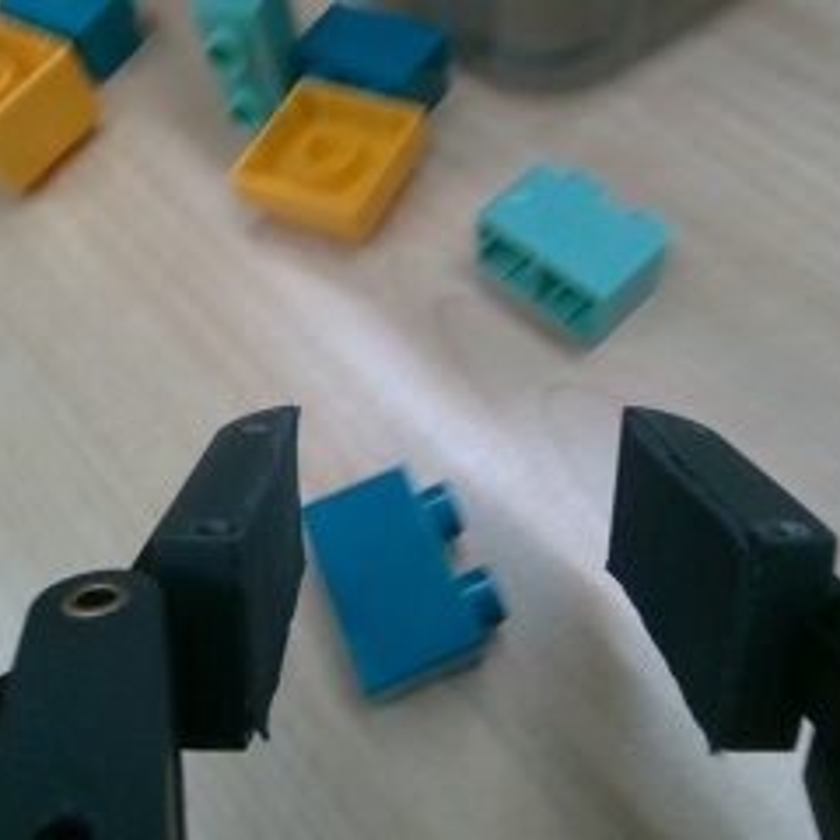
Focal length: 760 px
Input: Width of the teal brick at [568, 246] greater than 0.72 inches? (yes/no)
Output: yes
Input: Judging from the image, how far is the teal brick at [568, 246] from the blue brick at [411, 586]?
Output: approx. 3 inches
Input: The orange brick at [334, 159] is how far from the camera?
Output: approx. 7 inches
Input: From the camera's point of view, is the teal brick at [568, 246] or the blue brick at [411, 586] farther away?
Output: the teal brick
